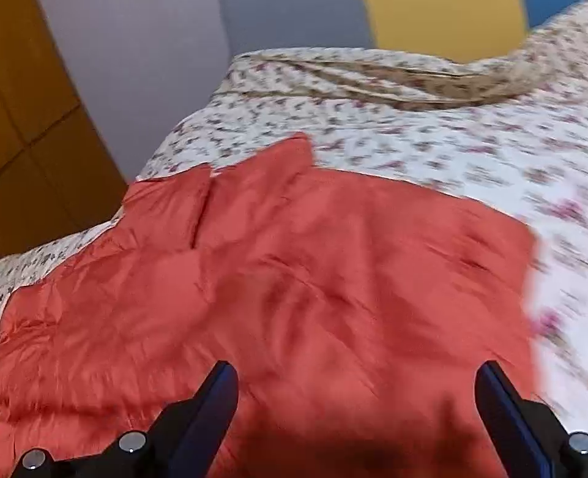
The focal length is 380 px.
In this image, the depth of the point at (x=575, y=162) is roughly 29.0cm.
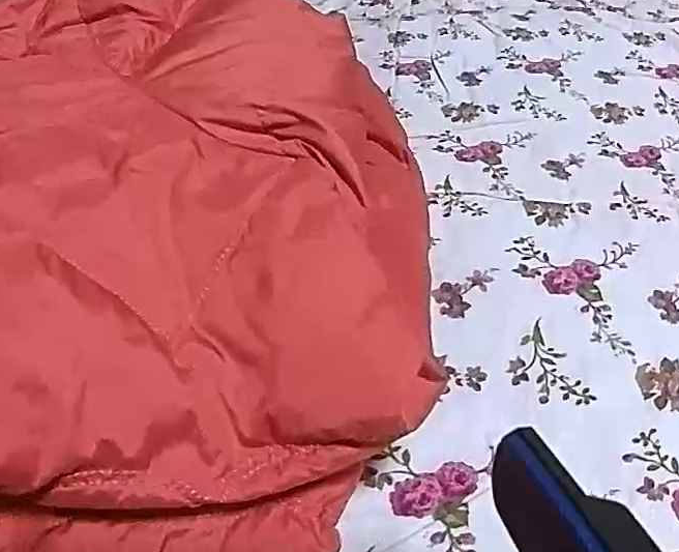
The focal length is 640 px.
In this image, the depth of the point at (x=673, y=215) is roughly 31.5cm.
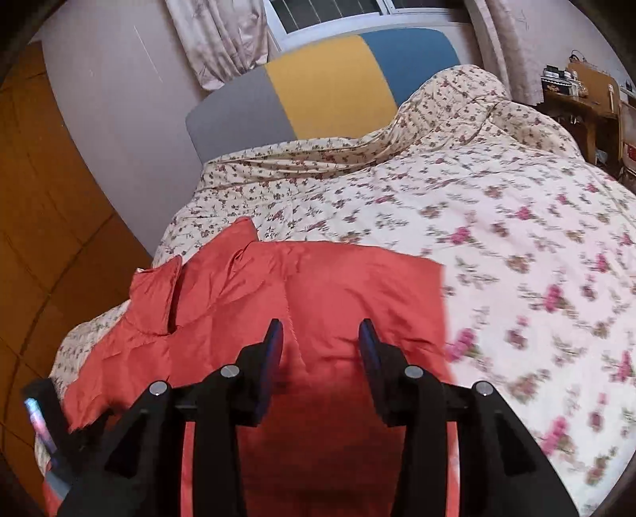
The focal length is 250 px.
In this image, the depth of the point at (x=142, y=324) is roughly 25.6cm.
